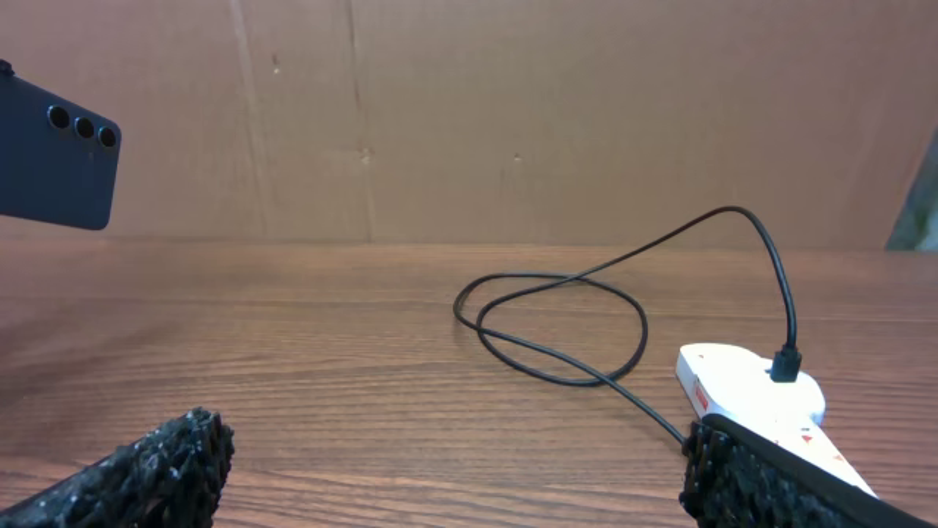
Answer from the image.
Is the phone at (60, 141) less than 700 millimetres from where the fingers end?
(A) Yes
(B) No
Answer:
(A) Yes
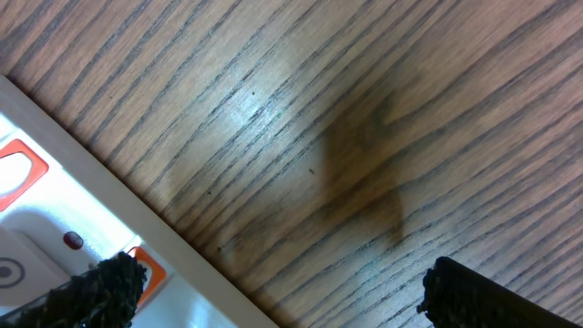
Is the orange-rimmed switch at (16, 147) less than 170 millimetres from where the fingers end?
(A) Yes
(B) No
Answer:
(A) Yes
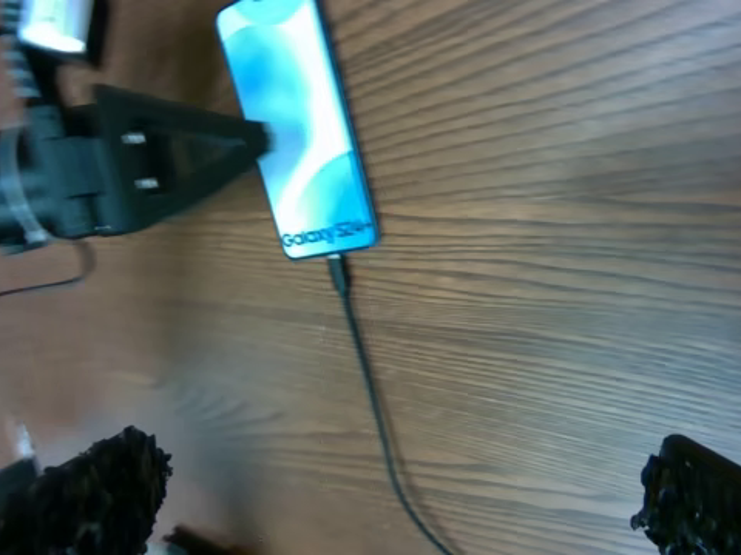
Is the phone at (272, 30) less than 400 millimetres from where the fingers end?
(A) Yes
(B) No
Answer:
(A) Yes
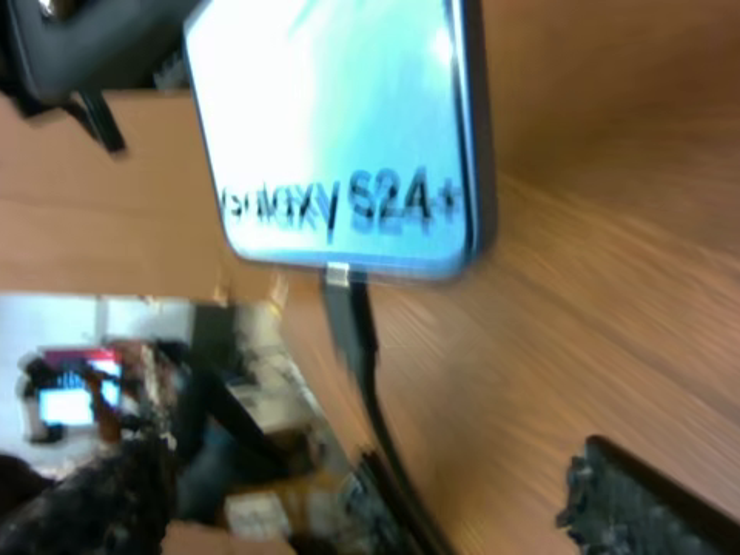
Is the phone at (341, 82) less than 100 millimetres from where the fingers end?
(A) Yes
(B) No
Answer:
(A) Yes
